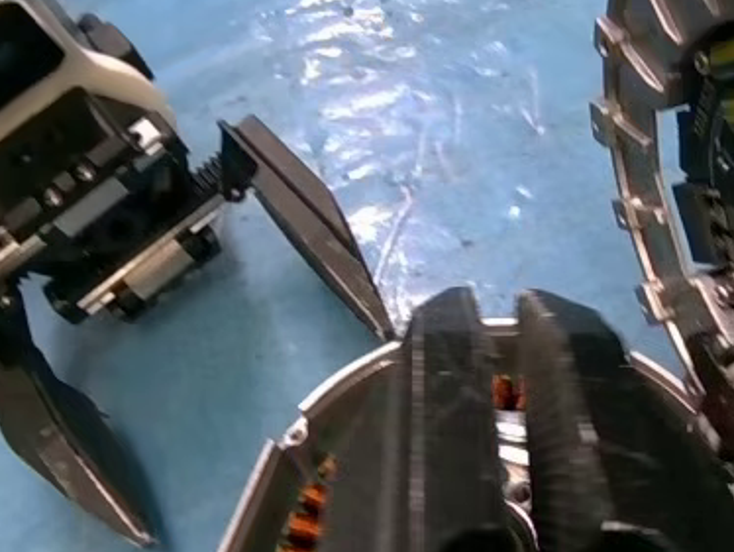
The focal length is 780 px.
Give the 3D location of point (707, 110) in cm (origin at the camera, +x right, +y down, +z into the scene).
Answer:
(5.0, -2.4, 10.9)

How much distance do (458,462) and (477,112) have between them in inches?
8.61

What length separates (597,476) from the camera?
0.063m

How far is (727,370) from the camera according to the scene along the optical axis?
0.119m

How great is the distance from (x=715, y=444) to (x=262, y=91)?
25.3 cm

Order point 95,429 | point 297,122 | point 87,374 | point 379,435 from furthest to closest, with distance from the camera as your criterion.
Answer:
point 297,122, point 87,374, point 95,429, point 379,435

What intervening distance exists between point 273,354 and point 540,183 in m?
0.095

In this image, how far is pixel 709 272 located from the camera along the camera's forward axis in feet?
0.407

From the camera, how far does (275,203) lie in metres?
0.198

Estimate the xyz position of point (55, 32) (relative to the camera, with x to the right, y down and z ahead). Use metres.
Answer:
(-0.074, -0.058, 0.184)

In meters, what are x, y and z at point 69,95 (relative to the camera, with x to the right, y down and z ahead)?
(-0.077, -0.047, 0.201)

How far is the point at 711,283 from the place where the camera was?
0.123 metres

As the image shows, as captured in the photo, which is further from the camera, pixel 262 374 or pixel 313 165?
pixel 313 165

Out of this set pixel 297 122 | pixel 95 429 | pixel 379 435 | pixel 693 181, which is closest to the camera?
pixel 379 435

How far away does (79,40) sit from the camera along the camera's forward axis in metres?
0.210

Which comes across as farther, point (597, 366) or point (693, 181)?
point (693, 181)

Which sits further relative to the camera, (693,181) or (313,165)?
(313,165)

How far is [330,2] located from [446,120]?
0.131 metres

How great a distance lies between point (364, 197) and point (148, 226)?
0.070 meters

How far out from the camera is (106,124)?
0.203m

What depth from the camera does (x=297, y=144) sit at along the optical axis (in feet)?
0.968

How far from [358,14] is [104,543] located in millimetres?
245

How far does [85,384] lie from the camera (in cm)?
24.1
